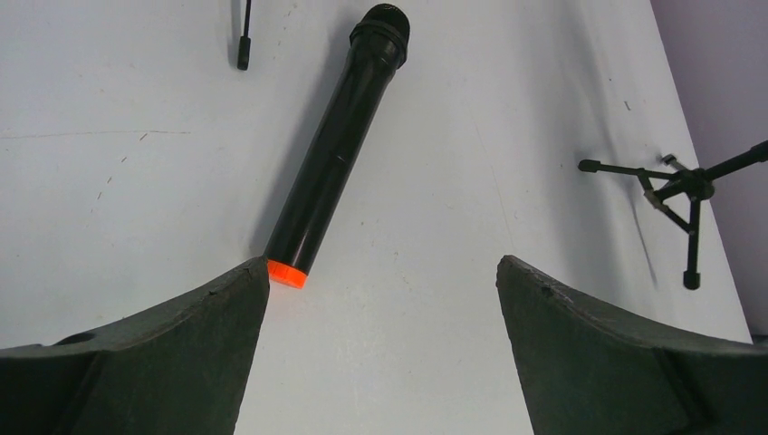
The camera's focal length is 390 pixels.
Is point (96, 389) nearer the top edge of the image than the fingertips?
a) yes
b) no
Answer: b) no
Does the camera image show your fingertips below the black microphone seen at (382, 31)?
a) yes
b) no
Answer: a) yes
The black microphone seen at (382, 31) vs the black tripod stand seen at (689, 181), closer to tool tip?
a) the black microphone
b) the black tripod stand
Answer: a) the black microphone
